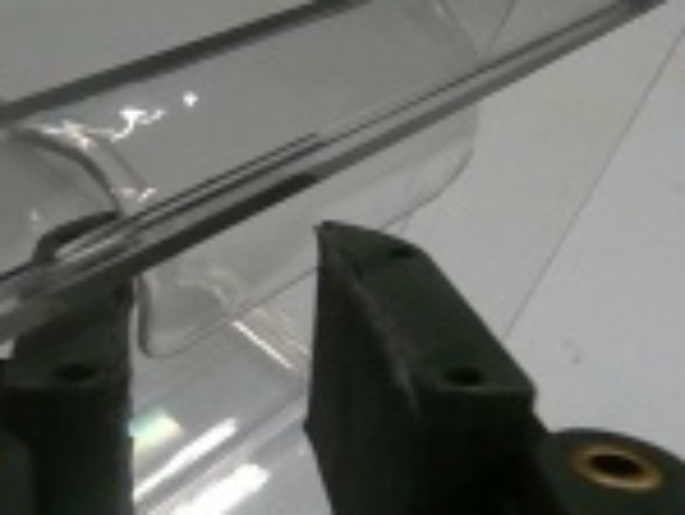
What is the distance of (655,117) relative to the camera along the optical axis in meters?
0.384

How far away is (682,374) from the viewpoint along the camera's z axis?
0.889 ft

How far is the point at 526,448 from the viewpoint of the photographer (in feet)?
0.247

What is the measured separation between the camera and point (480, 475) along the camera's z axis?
0.250 ft

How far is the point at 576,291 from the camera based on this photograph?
0.285 meters

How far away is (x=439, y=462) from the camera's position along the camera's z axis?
0.075 metres

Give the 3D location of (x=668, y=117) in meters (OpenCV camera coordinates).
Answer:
(0.112, -0.050, 0.387)

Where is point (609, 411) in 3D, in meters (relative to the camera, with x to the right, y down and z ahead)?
(0.060, 0.036, 0.250)

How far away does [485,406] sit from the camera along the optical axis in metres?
0.075

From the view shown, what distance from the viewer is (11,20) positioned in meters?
0.264

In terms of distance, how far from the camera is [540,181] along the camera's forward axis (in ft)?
0.569
